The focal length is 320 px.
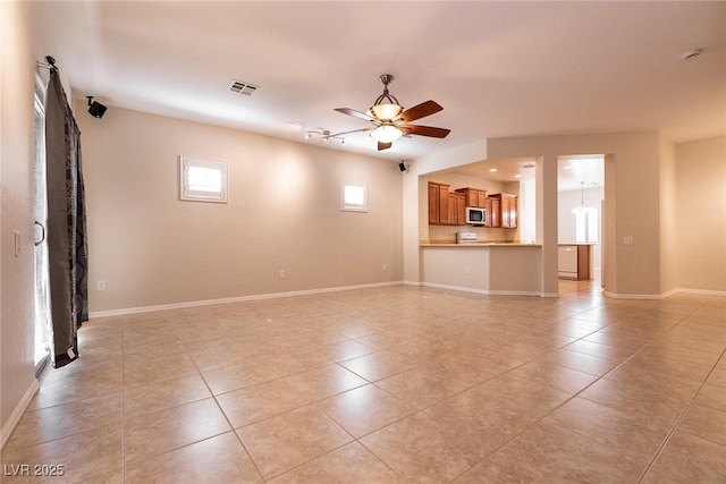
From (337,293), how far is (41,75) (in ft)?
15.9

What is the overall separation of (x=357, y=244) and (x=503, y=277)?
9.63 ft

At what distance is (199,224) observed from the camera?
5004 mm

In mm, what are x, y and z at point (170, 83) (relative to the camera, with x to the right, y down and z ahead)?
(-2241, -1851, 3703)

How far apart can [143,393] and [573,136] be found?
684 centimetres

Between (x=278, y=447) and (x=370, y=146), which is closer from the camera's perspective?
(x=278, y=447)

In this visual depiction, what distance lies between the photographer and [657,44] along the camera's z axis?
296 centimetres

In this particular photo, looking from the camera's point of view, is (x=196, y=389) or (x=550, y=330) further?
(x=550, y=330)

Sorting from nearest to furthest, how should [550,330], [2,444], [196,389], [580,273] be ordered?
[2,444]
[196,389]
[550,330]
[580,273]

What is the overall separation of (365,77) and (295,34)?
0.95m

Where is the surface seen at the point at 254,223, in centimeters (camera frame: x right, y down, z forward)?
(-188, -32, 552)

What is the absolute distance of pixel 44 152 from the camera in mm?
2521

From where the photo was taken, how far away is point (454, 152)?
6.43 meters

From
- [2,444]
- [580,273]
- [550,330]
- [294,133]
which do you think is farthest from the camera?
[580,273]

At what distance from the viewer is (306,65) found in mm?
3309

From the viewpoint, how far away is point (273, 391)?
84.4 inches

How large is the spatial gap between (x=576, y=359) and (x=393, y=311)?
236 cm

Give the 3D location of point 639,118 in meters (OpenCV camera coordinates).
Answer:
(4.18, -1.87, 4.81)

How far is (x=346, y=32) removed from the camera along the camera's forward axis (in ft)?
9.07

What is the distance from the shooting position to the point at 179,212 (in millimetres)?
4840

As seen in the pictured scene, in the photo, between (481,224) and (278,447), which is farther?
(481,224)

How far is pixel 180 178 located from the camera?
4.84m

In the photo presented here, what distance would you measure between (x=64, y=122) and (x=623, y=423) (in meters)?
4.38
